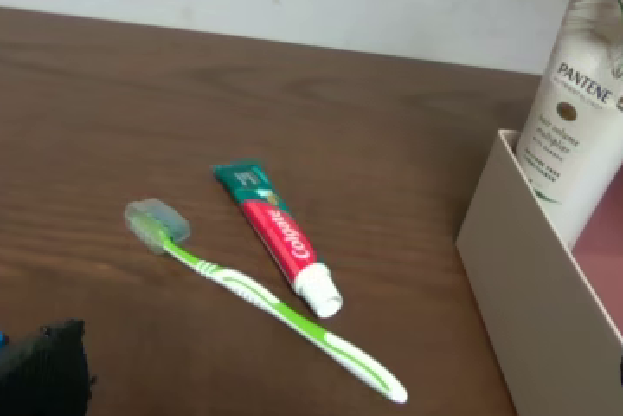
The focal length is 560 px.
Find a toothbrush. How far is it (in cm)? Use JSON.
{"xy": [158, 224], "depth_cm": 32.5}
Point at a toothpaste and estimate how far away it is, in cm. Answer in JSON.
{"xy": [243, 177], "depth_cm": 37.6}
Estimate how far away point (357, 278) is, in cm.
33.6
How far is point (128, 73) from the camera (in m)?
0.491
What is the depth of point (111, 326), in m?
0.278
